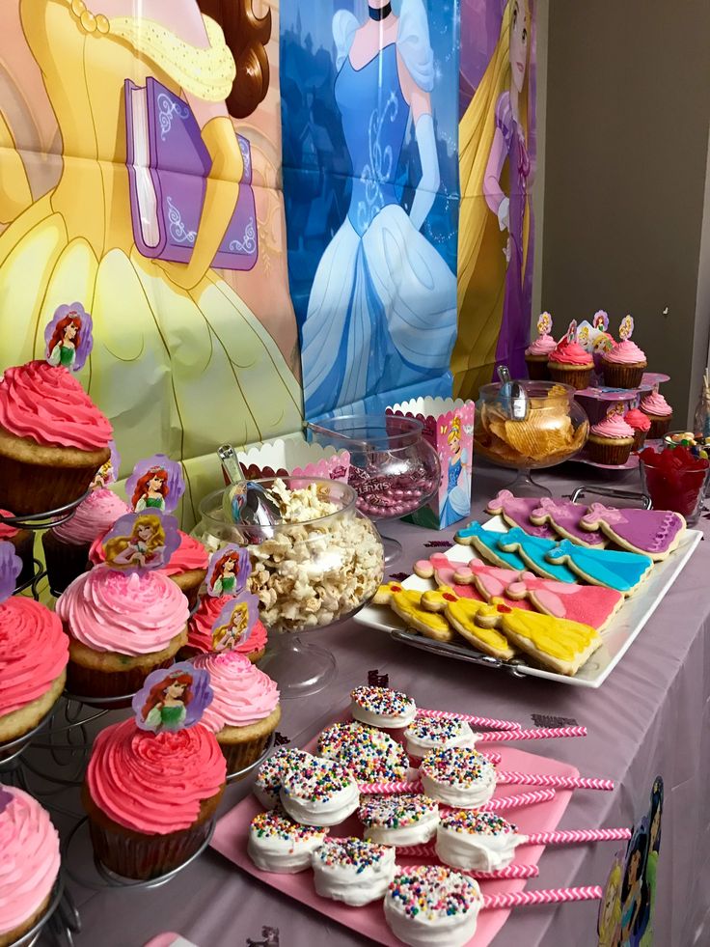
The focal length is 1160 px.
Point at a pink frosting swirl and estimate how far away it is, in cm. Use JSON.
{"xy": [154, 776], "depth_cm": 67.6}
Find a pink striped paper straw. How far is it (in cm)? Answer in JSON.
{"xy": [542, 897], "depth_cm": 70.7}
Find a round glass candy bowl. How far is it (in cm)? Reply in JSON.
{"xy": [303, 570], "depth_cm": 89.9}
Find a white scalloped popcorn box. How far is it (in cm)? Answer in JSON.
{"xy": [450, 454], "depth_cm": 128.3}
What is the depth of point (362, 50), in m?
1.276
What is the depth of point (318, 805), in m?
0.744
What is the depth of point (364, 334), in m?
1.358
